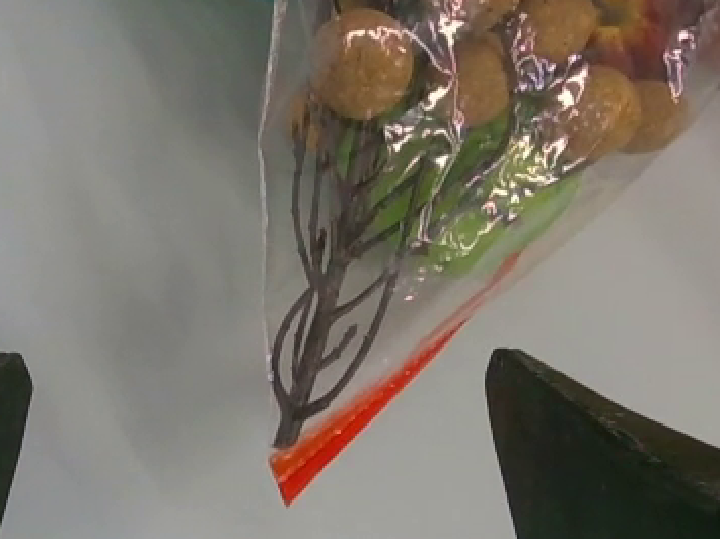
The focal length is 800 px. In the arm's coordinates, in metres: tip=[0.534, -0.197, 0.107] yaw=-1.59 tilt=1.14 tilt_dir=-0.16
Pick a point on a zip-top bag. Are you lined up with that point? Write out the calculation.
Zip-top bag: pixel (420, 132)
Spot straight below the gripper: (171, 399)
Error right in the picture: about 0.045 m
Error up in the picture: about 0.057 m
Picture right, in the arm's axes = (cos(yaw), sin(yaw)) = (cos(-1.59), sin(-1.59)) = (-0.019, -1.000)
Picture up, in the arm's axes = (-sin(yaw), cos(yaw)) = (1.000, -0.019)
Move = error right * picture right + error up * picture up = 0.045 * (-0.019, -1.000) + 0.057 * (1.000, -0.019) = (0.056, -0.046) m
New position = tip + move = (0.534, -0.197) + (0.056, -0.046) = (0.590, -0.243) m
Length of the move = sqrt(0.056^2 + (-0.046)^2) = 0.072 m
Lined up (within 0.02 m)? 0.072 >= 0.02, so no
